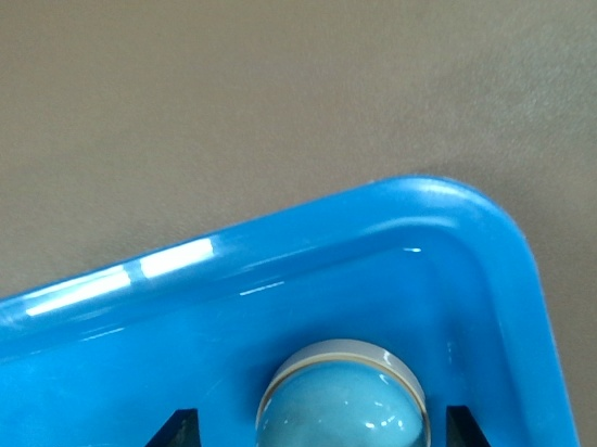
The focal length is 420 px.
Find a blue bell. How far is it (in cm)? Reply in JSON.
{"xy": [342, 434], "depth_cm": 12.7}
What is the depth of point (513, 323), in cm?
12.2
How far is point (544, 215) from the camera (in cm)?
14.8
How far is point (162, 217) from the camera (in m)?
0.158
